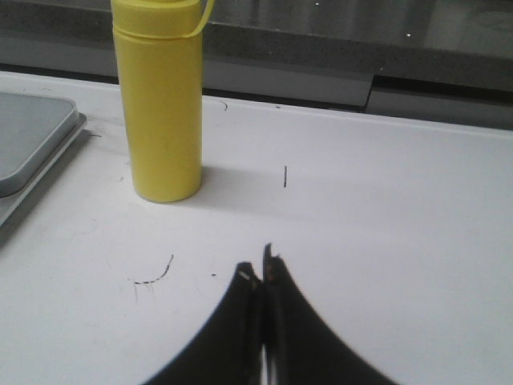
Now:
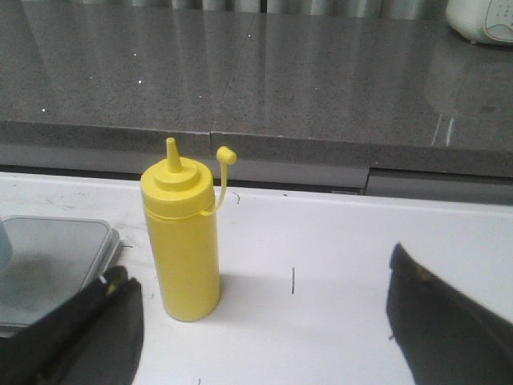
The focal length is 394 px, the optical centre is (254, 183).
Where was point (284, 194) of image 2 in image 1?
[278, 107]
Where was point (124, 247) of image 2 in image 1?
[92, 136]
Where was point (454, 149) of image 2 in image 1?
[467, 55]
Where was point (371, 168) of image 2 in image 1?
[374, 79]
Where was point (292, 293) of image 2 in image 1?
[284, 186]
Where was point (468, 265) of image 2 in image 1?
[478, 175]
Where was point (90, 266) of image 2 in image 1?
[47, 134]
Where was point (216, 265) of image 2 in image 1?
[199, 134]
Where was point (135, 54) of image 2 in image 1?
out of view
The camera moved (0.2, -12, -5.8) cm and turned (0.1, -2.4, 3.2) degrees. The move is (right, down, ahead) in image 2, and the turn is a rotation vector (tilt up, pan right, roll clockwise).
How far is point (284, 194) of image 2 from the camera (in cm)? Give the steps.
Match in image 1: (278, 107)
Lens distortion: small
Corrected for the turn = (278, 107) rotated by (-0.1, 2.4, -3.2) degrees = (290, 106)
Shift in y = 106 - 194 = -88 px
Pixels from centre = 106 - 183 = -77 px
Depth = (focal length * move down - pixels from centre * move ahead) / shift = (394 * (-12) - (-77) * (-5.8)) / (-88) = (-4728 - 446.6) / (-88) = -5174.6 / (-88) = 58.8 cm
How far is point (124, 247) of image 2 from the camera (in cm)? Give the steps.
Match in image 1: (92, 136)
Lens distortion: small
Corrected for the turn = (92, 136) rotated by (-0.1, 2.4, -3.2) degrees = (109, 146)
Shift in y = 146 - 247 = -101 px
Pixels from centre = 146 - 183 = -37 px
Depth = (focal length * move down - pixels from centre * move ahead) / shift = (394 * (-12) - (-37) * (-5.8)) / (-101) = (-4728 - 214.6) / (-101) = -4942.6 / (-101) = 48.9 cm
